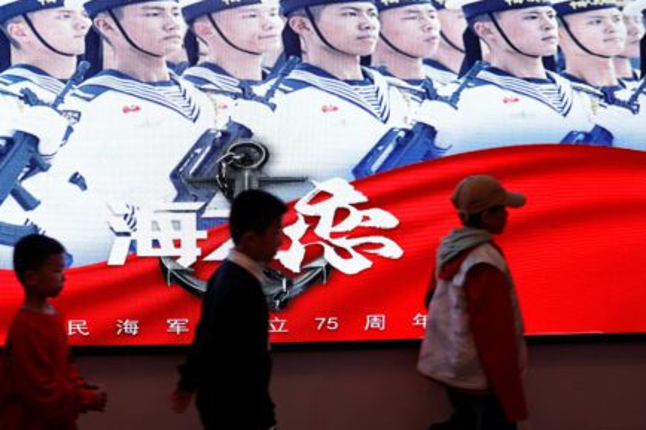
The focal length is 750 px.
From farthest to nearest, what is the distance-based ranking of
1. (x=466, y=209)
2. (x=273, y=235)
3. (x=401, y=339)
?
(x=401, y=339), (x=466, y=209), (x=273, y=235)

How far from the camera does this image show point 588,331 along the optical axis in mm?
3569

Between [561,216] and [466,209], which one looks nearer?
[466,209]

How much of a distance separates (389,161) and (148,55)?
1154 mm

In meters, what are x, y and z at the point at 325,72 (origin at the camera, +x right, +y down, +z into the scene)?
(0.01, -0.63, 3.27)

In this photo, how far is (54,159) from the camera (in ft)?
10.2

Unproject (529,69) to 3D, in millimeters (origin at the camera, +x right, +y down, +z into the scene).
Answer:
(909, -654, 3427)

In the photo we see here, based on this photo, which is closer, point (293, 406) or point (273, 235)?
point (273, 235)

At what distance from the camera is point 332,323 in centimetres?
336

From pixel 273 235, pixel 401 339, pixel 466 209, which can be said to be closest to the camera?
pixel 273 235

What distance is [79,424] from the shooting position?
3.25 metres

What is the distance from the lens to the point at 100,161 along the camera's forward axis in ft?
10.3

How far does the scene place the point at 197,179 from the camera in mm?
3201

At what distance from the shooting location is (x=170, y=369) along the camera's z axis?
3305mm

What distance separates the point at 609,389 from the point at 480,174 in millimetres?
1304

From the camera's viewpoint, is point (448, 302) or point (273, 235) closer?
point (273, 235)

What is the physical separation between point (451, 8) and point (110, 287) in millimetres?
1944

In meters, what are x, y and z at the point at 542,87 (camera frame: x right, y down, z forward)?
(0.97, -0.58, 3.44)

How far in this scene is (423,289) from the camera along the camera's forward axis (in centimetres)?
342

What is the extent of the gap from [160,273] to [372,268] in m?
0.94

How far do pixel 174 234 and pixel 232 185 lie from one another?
332 millimetres

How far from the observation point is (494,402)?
2936 millimetres

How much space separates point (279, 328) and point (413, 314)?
1.97 ft
